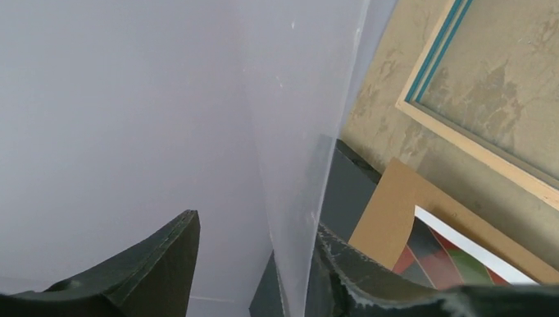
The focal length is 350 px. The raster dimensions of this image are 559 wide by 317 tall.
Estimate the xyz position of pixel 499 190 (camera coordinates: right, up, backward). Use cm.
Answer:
(23.0, -3.4, -37.5)

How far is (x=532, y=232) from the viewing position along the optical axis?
336mm

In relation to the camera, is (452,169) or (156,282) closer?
(156,282)

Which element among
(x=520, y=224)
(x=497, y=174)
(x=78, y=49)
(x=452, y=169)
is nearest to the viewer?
(x=520, y=224)

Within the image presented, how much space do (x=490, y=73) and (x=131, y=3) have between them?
0.515 meters

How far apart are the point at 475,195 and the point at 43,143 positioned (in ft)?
2.185

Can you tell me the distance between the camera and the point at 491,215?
377mm

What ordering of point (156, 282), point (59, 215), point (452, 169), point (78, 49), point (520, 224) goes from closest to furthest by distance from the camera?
point (156, 282), point (520, 224), point (452, 169), point (78, 49), point (59, 215)

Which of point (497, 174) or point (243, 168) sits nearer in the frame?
point (497, 174)

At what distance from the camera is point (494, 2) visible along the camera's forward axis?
428mm

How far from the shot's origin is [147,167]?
2.160 feet

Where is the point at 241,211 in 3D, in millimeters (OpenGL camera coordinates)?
(-82, -111, -743)

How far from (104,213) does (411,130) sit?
0.579 metres

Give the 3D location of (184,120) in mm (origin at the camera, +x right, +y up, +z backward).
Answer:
(-174, 70, -637)

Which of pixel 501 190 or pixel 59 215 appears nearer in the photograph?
pixel 501 190

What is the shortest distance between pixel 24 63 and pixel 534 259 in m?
0.705

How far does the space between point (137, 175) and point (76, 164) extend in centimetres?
10.7

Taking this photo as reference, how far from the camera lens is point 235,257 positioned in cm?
79.1

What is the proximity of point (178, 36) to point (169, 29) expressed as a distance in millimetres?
17

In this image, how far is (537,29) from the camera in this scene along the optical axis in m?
0.374

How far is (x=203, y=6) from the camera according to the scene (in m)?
0.568

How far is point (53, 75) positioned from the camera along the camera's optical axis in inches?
21.86

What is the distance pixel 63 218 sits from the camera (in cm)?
66.3
